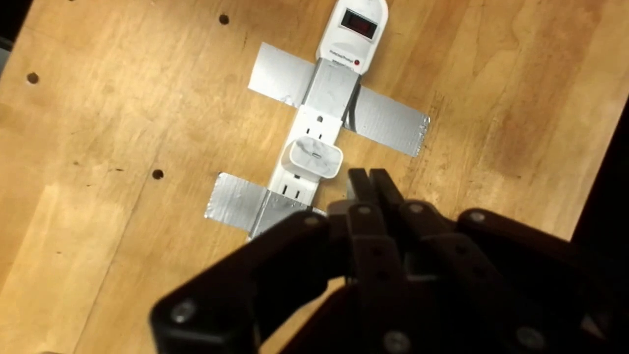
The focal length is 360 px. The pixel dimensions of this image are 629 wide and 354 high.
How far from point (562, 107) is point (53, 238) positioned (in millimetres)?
541

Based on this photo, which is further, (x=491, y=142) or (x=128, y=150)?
(x=491, y=142)

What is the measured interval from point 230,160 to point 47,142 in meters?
0.159

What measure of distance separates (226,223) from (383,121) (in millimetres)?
188

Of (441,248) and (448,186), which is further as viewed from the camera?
(448,186)

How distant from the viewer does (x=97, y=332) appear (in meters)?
0.335

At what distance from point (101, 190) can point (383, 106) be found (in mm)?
282

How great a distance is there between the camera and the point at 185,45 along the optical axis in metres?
0.337

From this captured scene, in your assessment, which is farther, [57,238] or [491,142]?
[491,142]

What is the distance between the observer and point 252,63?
0.349m

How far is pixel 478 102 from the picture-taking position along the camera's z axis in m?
0.392

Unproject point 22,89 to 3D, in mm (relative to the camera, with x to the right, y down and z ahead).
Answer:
(-257, -78, 316)

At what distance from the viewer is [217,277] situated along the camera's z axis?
0.303ft

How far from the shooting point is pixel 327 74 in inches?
13.11

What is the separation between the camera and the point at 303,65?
0.357 metres

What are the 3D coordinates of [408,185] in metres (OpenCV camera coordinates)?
(0.098, 0.007, 0.382)

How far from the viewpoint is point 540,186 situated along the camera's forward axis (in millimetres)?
409
